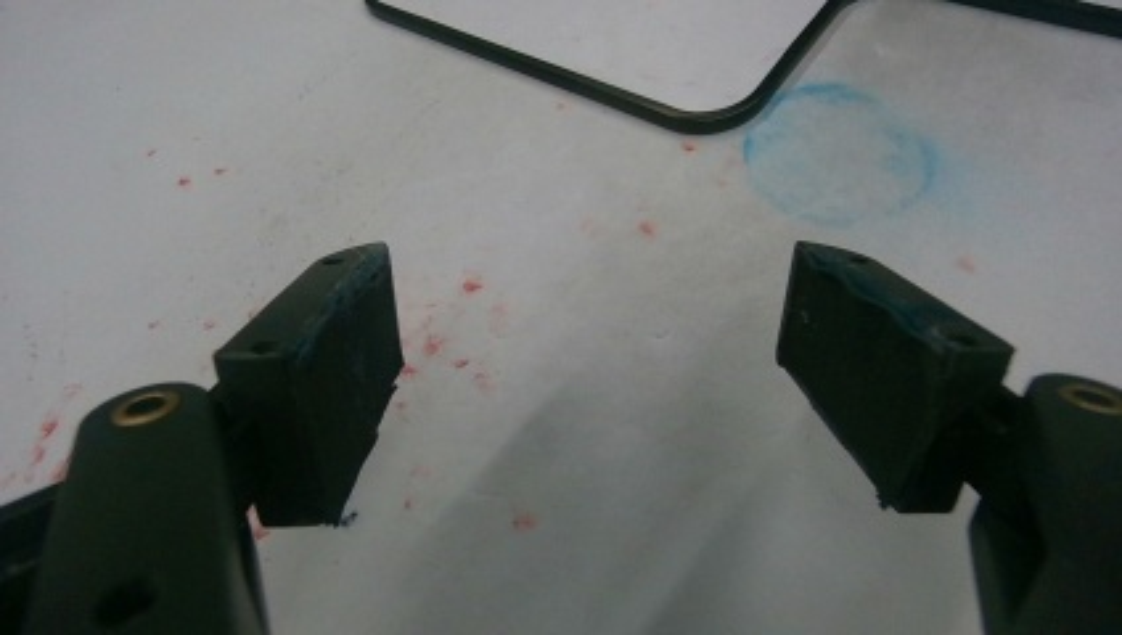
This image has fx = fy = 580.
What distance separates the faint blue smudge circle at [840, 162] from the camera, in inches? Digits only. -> 5.7
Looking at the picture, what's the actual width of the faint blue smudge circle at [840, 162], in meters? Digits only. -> 0.045
